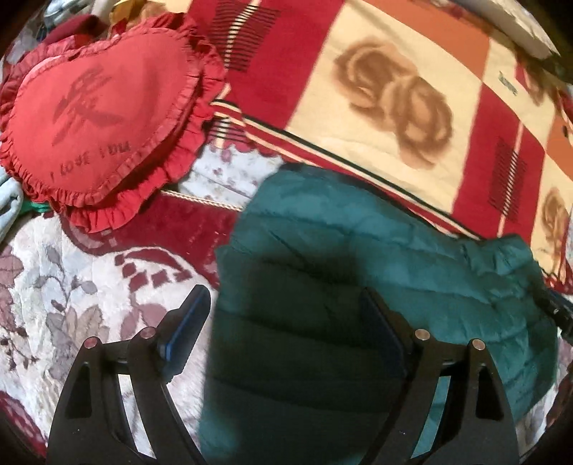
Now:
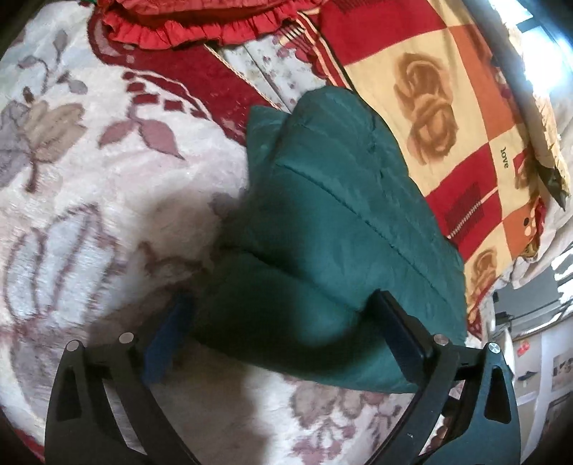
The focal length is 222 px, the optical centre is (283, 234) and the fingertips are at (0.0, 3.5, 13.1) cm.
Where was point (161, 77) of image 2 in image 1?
[143, 248]
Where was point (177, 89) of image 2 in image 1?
[158, 255]
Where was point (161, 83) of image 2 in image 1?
[145, 255]
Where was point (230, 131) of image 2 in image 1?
[214, 277]
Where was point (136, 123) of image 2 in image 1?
[138, 311]
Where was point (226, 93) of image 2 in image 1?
[201, 231]
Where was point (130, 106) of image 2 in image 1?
[130, 294]
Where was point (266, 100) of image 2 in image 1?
[241, 211]
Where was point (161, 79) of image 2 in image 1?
[144, 250]
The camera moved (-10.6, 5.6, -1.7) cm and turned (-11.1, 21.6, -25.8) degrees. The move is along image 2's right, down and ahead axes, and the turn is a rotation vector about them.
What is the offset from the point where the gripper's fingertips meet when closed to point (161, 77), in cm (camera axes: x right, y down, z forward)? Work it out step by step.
Same point in image 1: (143, 248)
Lens distortion: large, but it mostly cancels out here
With the camera's turn undone = (143, 248) rotated by (11.1, -21.6, 25.8) degrees = (-4, 84)
Disparity in x = -4 - 161 = -165 px
Pixels from centre = -4 - 283 = -287 px
Depth = (focal length * move right - pixels from centre * move ahead) / disparity = (222 * (-10.6) - (-287) * (-1.7)) / (-165) = (-2353.2 - 487.9) / (-165) = -2841.1 / (-165) = 17.2 cm
Right of the camera ≈ -13.7 cm
Down from the camera ≈ -17.7 cm
From the fingertips = (right, down, depth) - fingertips = (-13.7, -17.7, 17.2) - (0.0, 3.5, 13.1) = (-13.7, -21.2, 4.1) cm
Between the fingers? no
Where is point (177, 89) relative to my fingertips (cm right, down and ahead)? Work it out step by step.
Same point in image 1: (158, 255)
Lens distortion: large, but it mostly cancels out here
With the camera's turn undone = (158, 255) rotated by (11.1, -21.6, 25.8) degrees = (22, 108)
Disparity in x = 22 - 177 = -155 px
Pixels from centre = 22 - 283 = -261 px
Depth = (focal length * move right - pixels from centre * move ahead) / disparity = (222 * (-10.6) - (-261) * (-1.7)) / (-155) = (-2353.2 - 443.7) / (-155) = -2796.9 / (-155) = 18.0 cm
Right of the camera ≈ -11.5 cm
Down from the camera ≈ -15.7 cm
From the fingertips = (right, down, depth) - fingertips = (-11.5, -15.7, 18.0) - (0.0, 3.5, 13.1) = (-11.5, -19.2, 4.9) cm
Between the fingers? no
